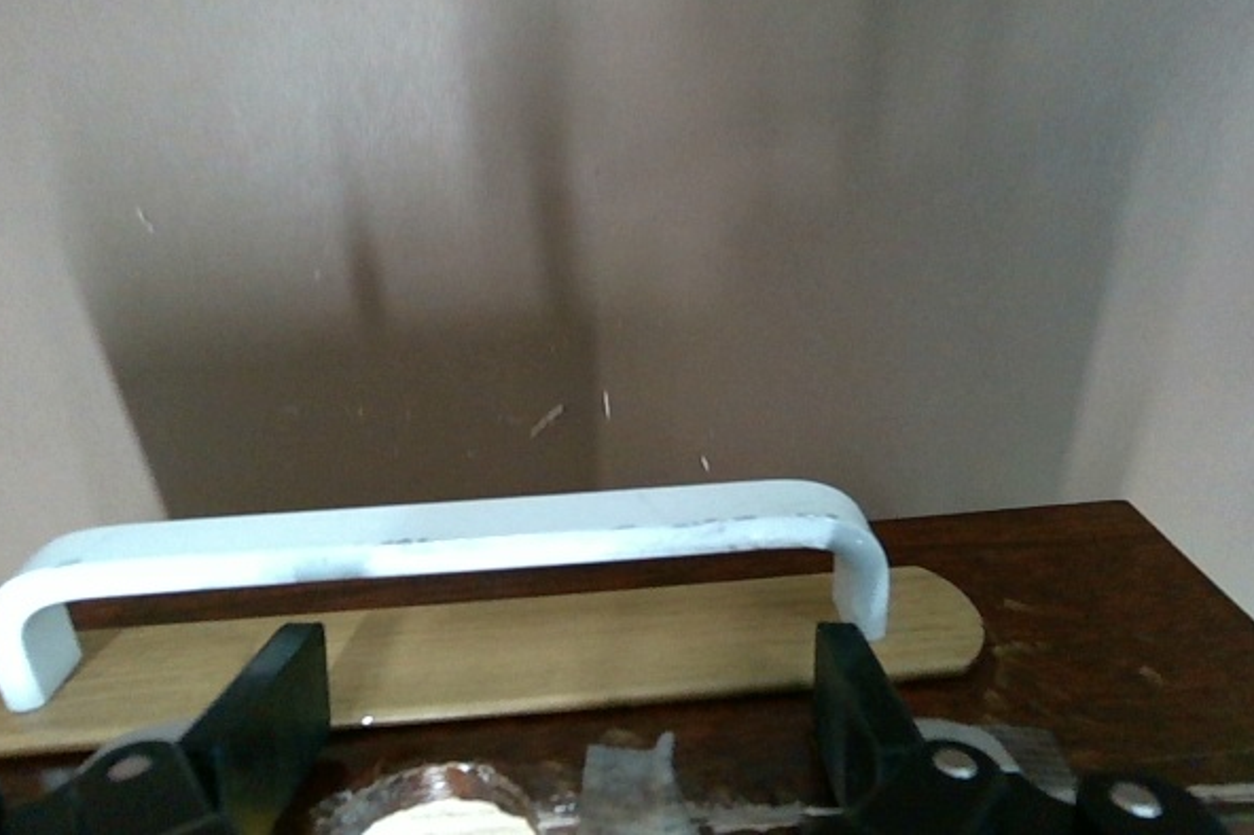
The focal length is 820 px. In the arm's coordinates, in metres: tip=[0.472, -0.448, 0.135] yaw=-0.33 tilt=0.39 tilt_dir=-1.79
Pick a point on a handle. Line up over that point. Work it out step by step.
Handle: at (426, 541)
Where the gripper would land: (569, 645)
Gap right in the picture ~ -0.024 m
Gap up in the picture ~ 0.030 m
Picture right, in the arm's axes = (cos(yaw), sin(yaw)) = (cos(-0.33), sin(-0.33)) = (0.946, -0.324)
Picture up, in the arm's axes = (-sin(yaw), cos(yaw)) = (0.324, 0.946)
Move = gap right * picture right + gap up * picture up = -0.024 * (0.946, -0.324) + 0.030 * (0.324, 0.946) = (-0.013, 0.036) m
Goal = tip + move = (0.472, -0.448) + (-0.013, 0.036) = (0.459, -0.412) m
Length of the move = sqrt((-0.013)**2 + 0.036**2) = 0.038 m
Already lined up (within 0.02 m)? 0.038 >= 0.02, so no
